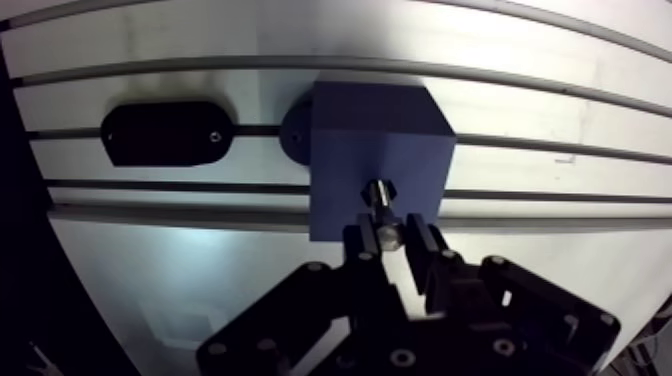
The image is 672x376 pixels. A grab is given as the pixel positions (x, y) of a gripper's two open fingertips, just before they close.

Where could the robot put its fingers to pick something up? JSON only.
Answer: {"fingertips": [[156, 76], [169, 179]]}

